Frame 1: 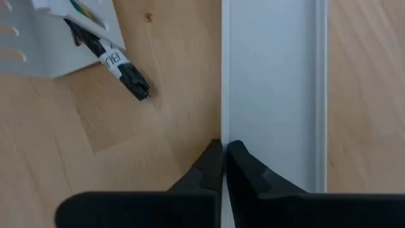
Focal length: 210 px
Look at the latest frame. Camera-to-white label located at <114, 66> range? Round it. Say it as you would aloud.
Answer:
Ten centimetres.
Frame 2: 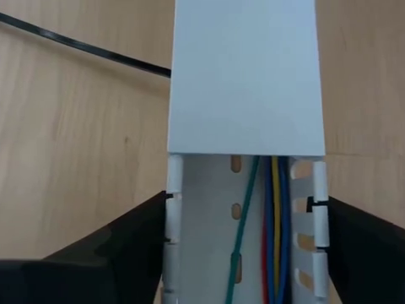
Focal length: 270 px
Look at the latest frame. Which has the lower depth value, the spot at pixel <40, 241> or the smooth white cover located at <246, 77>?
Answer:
The smooth white cover located at <246, 77>.
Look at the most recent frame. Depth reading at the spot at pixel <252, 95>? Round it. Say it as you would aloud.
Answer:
Nine centimetres.
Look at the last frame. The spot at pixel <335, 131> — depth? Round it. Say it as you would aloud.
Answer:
Thirteen centimetres.
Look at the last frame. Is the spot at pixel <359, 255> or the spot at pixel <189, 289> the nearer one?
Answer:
The spot at pixel <359, 255>.
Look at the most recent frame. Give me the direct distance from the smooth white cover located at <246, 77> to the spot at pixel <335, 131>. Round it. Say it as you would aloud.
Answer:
Seven centimetres.
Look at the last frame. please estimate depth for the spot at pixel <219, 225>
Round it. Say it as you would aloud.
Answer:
Twelve centimetres.
